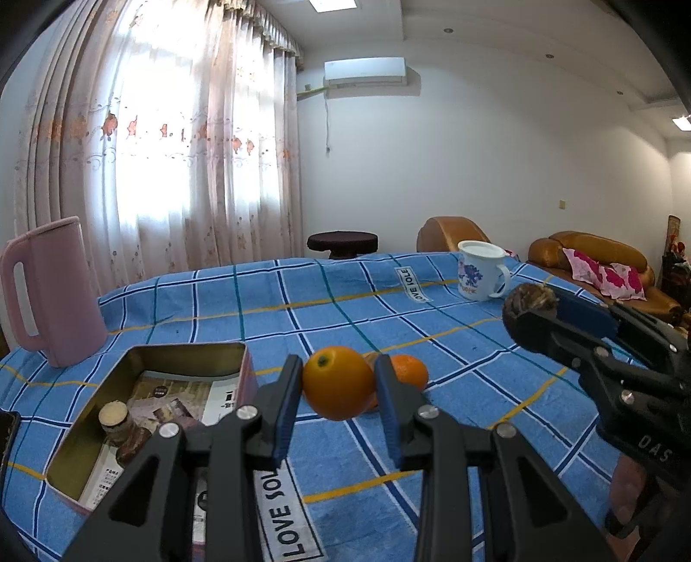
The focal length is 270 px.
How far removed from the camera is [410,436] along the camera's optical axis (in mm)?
69

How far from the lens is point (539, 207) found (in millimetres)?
2048

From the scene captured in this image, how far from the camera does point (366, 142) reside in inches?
88.35

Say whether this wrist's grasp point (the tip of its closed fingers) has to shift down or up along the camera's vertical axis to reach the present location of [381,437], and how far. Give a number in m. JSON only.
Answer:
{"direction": "down", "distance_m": 0.079}

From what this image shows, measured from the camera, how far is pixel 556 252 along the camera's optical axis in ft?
5.906

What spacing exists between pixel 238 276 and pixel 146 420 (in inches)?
11.67

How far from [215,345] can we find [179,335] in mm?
153

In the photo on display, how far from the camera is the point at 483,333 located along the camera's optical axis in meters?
0.328

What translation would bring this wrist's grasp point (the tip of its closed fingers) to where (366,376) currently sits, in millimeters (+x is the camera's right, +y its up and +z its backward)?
(12, 1, 24)

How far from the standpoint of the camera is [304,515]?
0.408 ft

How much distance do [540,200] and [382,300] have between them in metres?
2.762

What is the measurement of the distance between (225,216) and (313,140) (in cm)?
145.4

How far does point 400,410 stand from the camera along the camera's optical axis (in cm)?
7.8

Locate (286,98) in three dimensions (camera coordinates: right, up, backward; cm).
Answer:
(-47.5, 182.1, -191.2)

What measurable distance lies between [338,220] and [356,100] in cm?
129.1

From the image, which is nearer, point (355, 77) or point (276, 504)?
point (276, 504)

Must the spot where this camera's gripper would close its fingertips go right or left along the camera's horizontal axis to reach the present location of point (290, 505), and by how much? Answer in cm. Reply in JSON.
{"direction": "left", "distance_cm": 3.1}

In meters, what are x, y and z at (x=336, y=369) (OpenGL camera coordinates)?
(-0.001, -0.029, -0.103)

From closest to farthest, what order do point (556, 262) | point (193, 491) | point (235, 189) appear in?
point (193, 491) < point (235, 189) < point (556, 262)

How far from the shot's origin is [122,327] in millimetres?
342

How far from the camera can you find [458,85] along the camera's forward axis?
5.917 feet

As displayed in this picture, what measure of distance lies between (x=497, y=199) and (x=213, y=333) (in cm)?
271.8

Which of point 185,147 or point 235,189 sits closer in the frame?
point 185,147

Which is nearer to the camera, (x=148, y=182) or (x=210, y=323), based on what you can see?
(x=210, y=323)

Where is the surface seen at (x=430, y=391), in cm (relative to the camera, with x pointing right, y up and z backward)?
(9.1, -9.4, -23.7)

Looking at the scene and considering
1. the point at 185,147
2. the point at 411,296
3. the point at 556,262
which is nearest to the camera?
the point at 411,296

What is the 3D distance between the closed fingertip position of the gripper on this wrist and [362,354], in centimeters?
18.0
